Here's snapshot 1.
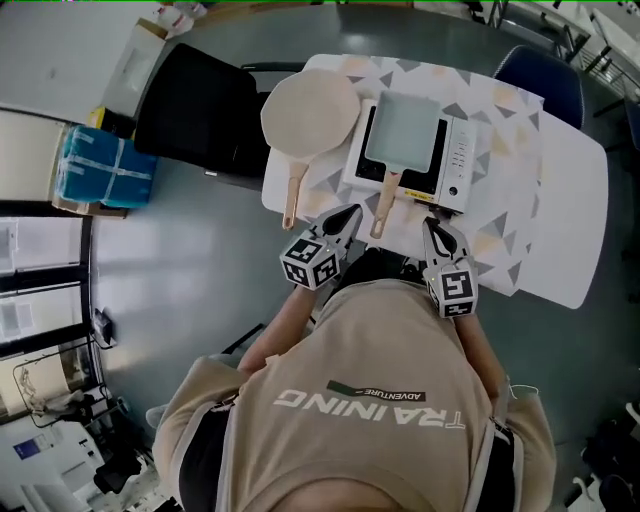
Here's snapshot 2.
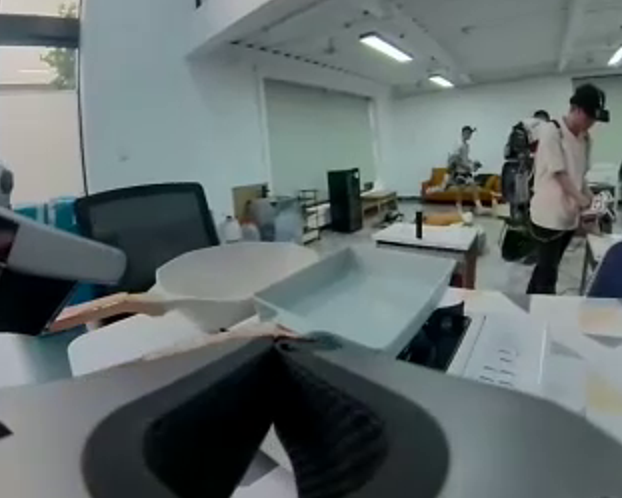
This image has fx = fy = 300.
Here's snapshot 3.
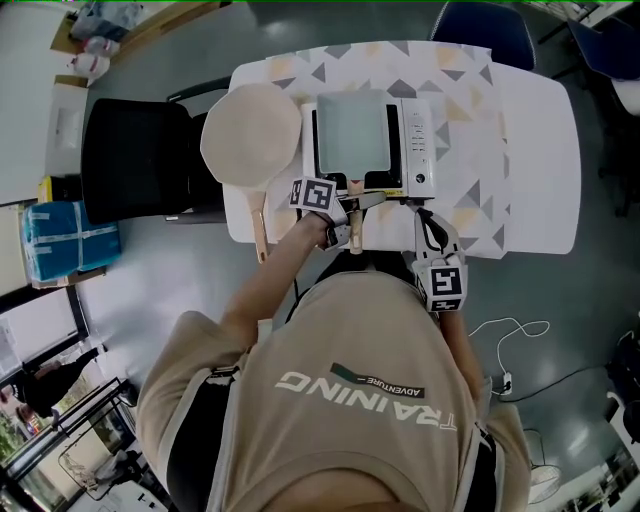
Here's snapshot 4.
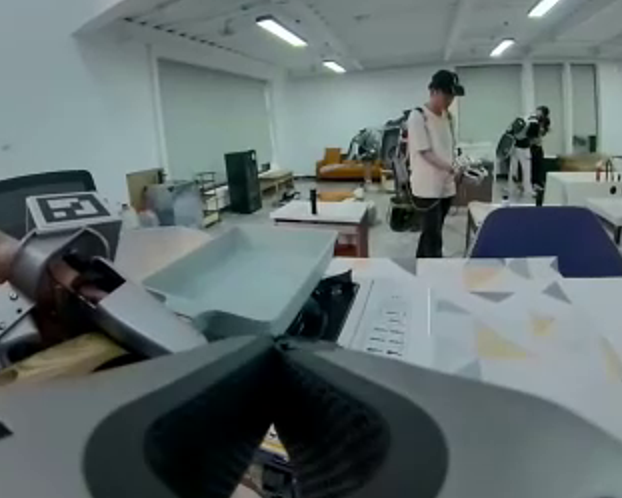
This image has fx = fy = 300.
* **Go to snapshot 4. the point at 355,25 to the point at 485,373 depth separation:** 3.34m
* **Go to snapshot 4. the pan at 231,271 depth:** 0.38m
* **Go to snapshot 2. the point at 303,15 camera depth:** 2.74m
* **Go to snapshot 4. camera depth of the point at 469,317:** 0.45m
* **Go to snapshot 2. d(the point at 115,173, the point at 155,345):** 2.99m
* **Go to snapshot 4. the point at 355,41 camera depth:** 4.43m
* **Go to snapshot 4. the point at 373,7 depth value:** 3.08m
